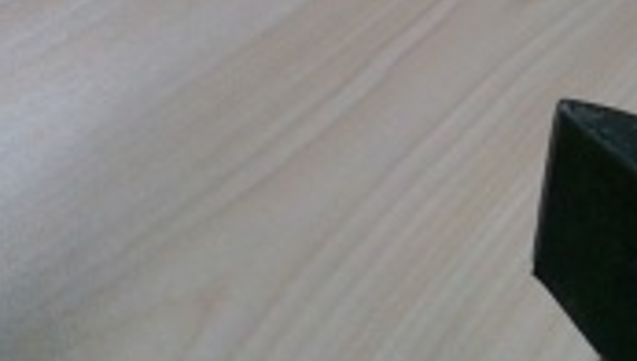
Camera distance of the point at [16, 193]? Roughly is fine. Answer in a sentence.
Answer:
That's 0.15 meters.
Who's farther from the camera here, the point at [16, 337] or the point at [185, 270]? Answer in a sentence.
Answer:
The point at [185, 270] is more distant.
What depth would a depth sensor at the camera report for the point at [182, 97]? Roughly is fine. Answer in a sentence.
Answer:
That's 0.17 meters.
